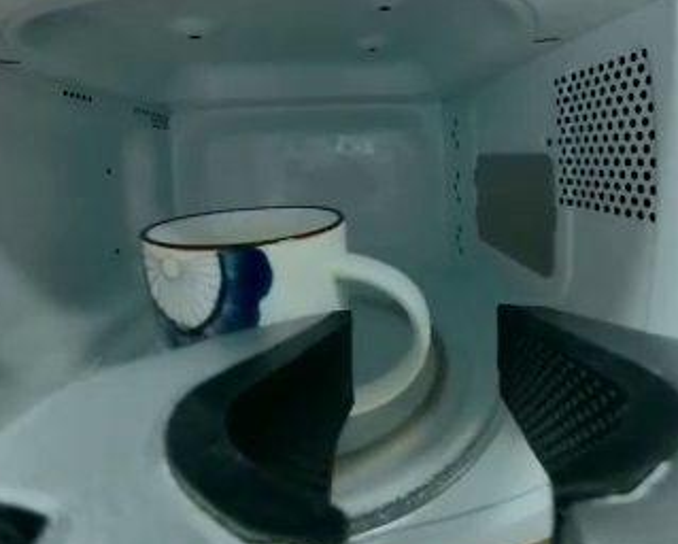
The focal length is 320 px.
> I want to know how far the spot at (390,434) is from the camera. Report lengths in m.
0.14 m
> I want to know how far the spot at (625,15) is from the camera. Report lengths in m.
0.06 m
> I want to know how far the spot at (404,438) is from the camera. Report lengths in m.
0.14 m
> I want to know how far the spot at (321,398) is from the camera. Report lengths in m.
0.09 m
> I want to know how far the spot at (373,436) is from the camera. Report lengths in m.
0.14 m
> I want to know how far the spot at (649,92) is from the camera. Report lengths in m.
0.07 m
